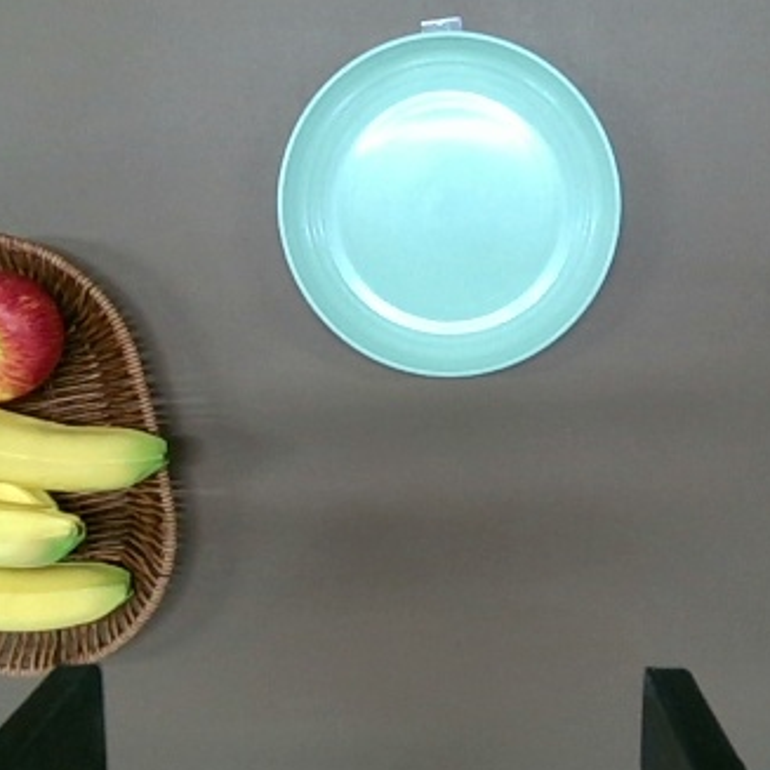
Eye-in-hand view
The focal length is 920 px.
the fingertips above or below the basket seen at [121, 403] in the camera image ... below
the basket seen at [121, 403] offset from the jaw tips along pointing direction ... 385 millimeters
